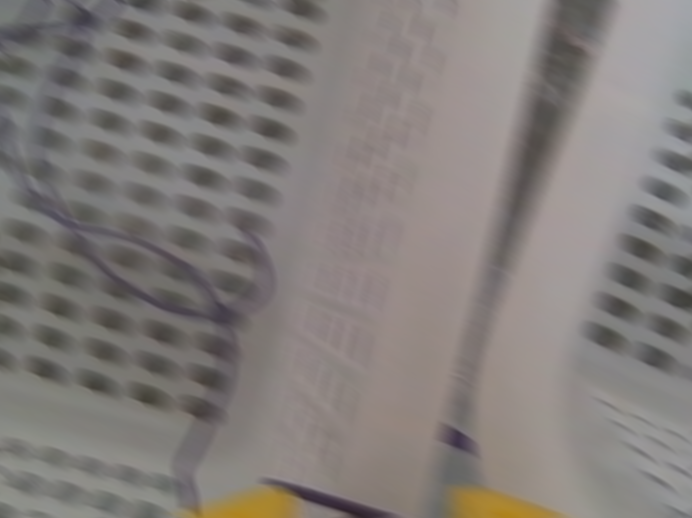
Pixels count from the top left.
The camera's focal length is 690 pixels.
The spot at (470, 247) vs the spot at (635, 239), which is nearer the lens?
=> The spot at (470, 247) is the nearer one.
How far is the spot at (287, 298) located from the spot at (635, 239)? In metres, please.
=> I'd say 0.105 m.
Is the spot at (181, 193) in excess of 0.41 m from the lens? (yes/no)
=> no
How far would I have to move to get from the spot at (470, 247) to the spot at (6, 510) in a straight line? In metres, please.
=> About 0.134 m, straight-line.
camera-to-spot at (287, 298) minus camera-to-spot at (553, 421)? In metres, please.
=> Depth difference is 0.099 m.
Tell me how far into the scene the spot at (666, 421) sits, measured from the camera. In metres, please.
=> Depth: 0.196 m.
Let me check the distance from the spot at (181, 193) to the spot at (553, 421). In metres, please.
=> Approximately 0.137 m.
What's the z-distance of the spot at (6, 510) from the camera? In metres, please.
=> Depth: 0.165 m.
